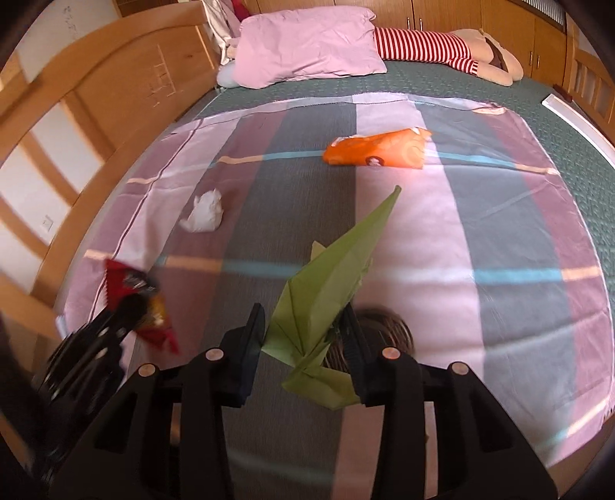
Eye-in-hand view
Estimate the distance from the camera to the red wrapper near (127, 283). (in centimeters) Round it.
The photo places the red wrapper near (127, 283) at a depth of 14 cm.
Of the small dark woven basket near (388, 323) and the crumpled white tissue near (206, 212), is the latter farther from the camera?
Yep.
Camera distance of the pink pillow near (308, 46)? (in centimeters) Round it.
The estimated depth of the pink pillow near (308, 46) from the camera is 54 cm.
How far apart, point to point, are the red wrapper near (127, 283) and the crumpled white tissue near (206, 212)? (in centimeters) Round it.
The red wrapper near (127, 283) and the crumpled white tissue near (206, 212) are 16 cm apart.
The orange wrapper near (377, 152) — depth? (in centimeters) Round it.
From where the picture was taken, the orange wrapper near (377, 152) is about 28 cm away.
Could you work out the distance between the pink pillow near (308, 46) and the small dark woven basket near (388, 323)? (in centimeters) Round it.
Going straight from the pink pillow near (308, 46) to the small dark woven basket near (388, 323) covers 78 cm.
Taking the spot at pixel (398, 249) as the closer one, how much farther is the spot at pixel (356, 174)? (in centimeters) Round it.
The distance from the camera to the spot at pixel (356, 174) exceeds that to the spot at pixel (398, 249) by 7 cm.
